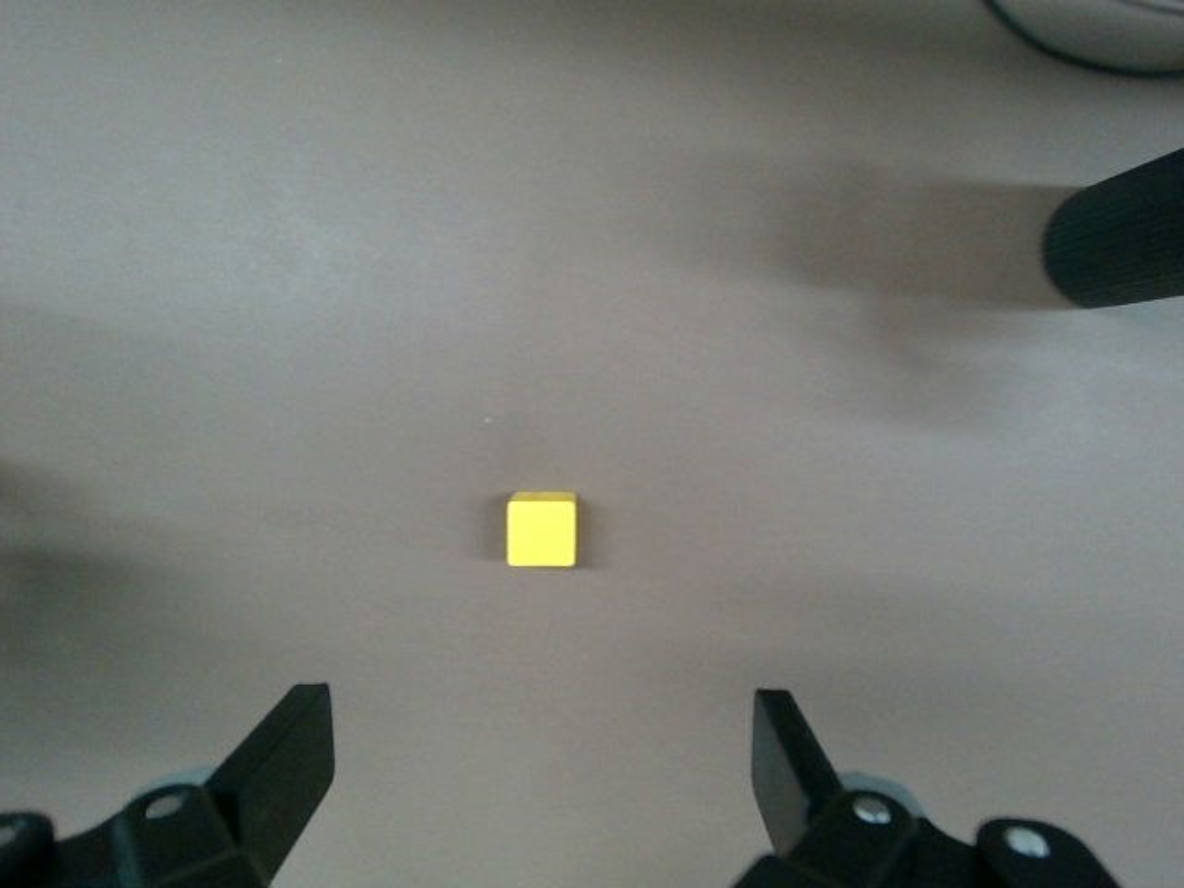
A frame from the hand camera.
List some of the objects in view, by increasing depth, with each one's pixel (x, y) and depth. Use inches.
1. dark ribbed cylinder: [1120, 239]; 18.2 in
2. yellow cube: [541, 526]; 20.9 in

